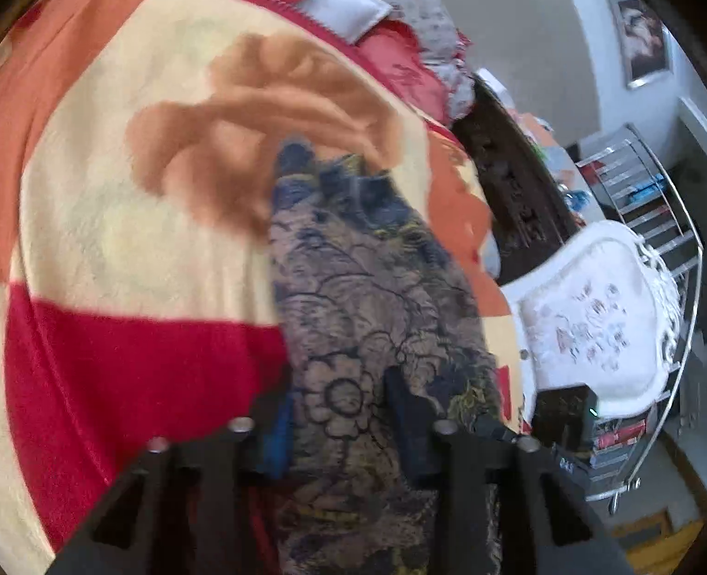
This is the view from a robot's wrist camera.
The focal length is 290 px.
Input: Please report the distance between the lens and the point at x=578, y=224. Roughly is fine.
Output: about 741 mm
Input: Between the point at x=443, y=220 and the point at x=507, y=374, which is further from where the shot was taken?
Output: the point at x=507, y=374
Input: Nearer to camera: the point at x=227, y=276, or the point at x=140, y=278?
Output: the point at x=140, y=278
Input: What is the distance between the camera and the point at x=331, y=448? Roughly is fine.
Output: about 90 mm
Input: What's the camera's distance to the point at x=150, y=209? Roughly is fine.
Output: about 90 mm
